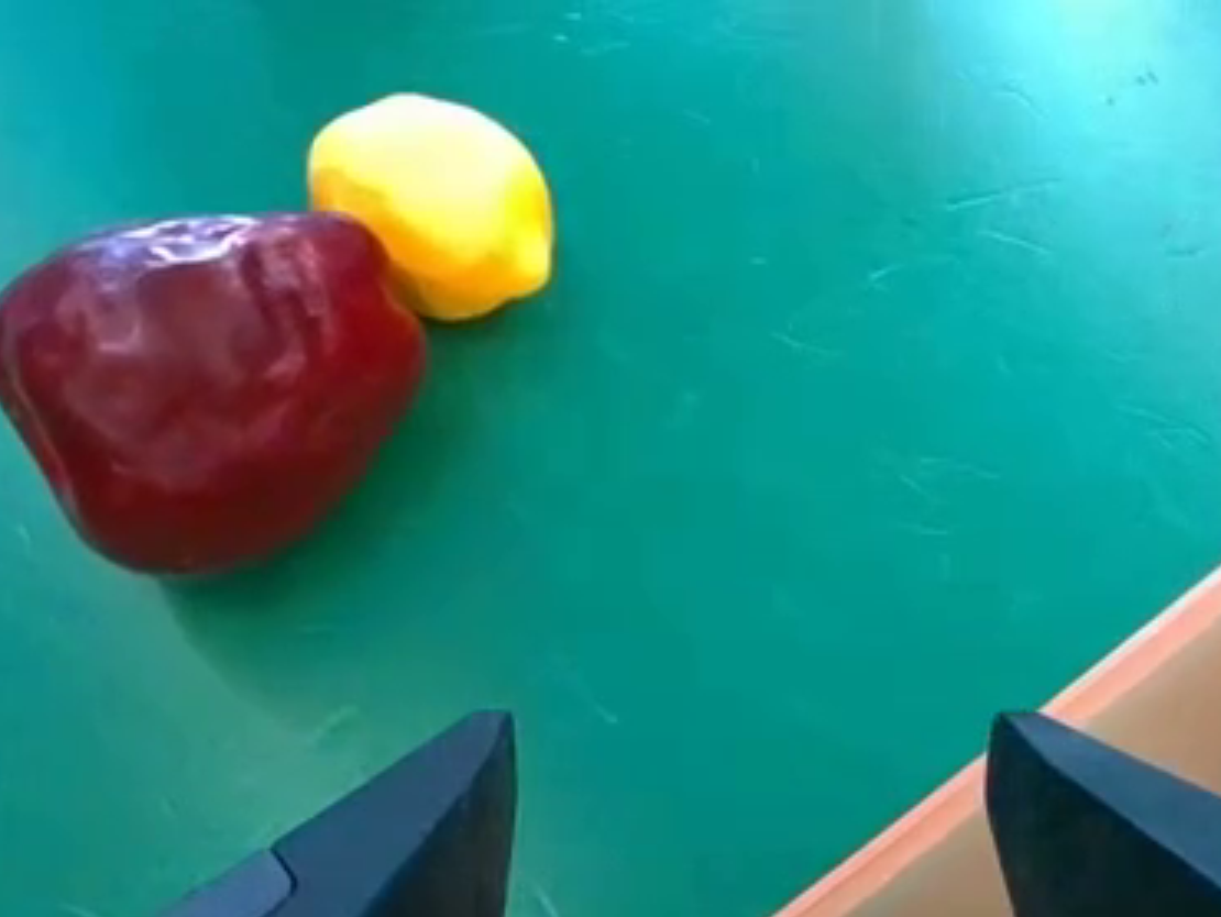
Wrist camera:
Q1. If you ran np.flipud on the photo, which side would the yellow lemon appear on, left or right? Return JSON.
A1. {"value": "left"}

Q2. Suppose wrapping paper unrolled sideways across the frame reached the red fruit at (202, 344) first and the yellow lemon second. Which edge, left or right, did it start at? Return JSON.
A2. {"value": "left"}

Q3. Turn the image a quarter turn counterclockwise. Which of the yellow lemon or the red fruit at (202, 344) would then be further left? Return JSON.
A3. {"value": "the yellow lemon"}

